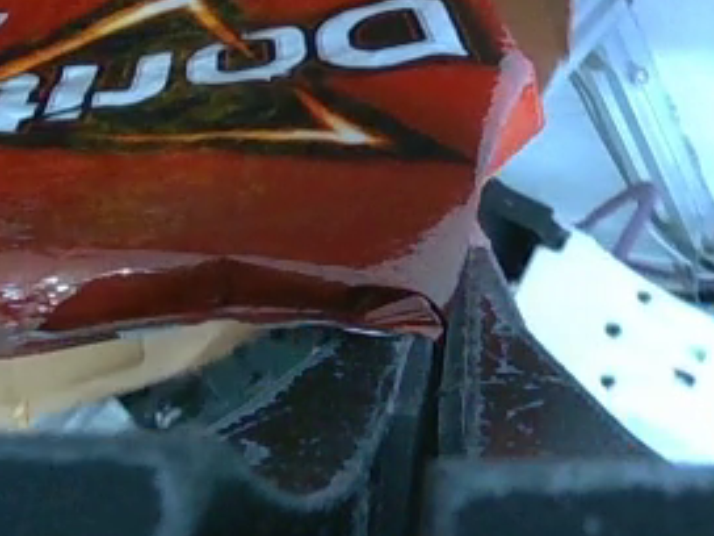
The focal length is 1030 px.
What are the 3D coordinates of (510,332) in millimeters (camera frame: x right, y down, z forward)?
(16, 6, 106)

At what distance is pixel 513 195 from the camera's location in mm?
369

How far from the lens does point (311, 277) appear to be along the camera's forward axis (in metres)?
0.124

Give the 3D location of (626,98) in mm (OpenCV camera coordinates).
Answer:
(170, -107, 631)

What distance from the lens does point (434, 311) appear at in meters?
0.113

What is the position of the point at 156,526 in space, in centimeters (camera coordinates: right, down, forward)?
(-0.7, 0.9, 3.7)

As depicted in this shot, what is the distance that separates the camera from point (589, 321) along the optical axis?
35.9 centimetres

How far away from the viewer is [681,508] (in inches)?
1.29

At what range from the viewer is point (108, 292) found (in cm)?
13.0

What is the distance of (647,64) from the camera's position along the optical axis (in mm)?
639

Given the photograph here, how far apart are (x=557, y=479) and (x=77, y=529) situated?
0.60 inches

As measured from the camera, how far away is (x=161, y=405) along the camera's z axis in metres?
0.446

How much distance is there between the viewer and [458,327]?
108mm
